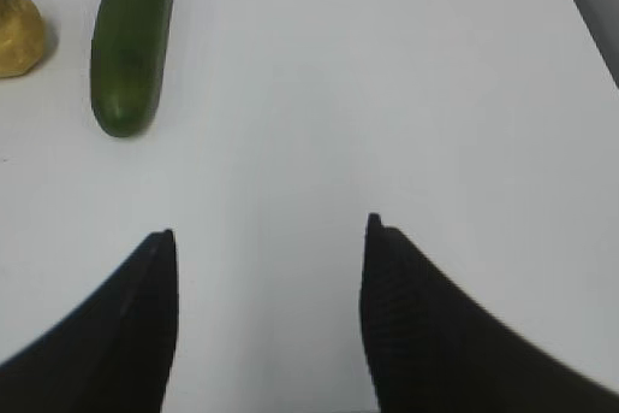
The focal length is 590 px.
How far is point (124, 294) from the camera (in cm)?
9.0
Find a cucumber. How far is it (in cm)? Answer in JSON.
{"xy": [136, 3], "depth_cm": 43.0}
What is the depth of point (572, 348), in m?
0.333
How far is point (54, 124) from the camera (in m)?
0.411
